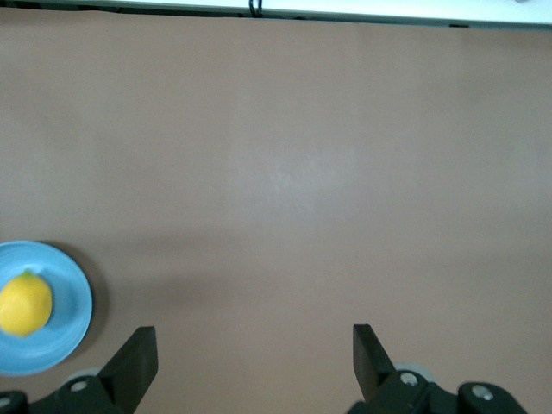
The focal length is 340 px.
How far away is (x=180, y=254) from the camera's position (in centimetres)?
54.8

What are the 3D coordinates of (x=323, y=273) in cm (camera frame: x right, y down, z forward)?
(7.7, 11.2, 57.2)

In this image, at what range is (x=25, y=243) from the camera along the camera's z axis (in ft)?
1.676

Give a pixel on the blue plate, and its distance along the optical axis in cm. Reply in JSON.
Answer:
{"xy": [73, 323], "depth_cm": 51.3}

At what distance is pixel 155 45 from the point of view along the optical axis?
54.0cm

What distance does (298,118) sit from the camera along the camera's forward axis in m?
0.565

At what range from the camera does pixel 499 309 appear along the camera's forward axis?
1.987 feet

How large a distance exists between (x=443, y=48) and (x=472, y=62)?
59mm

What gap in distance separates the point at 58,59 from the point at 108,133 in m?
0.139

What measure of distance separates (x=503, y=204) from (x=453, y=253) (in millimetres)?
130

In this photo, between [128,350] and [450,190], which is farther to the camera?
[450,190]

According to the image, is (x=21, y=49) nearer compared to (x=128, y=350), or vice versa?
(x=128, y=350)

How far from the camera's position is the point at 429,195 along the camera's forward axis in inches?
23.23

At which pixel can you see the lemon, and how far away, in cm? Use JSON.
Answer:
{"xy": [25, 304], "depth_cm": 46.0}

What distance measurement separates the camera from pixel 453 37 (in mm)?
591

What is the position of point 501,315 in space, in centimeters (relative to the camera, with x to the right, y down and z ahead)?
(41.0, 19.6, 60.6)

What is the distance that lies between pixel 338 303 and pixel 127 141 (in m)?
0.444

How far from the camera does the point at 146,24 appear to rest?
53.8 cm

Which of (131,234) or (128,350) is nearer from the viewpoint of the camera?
(128,350)
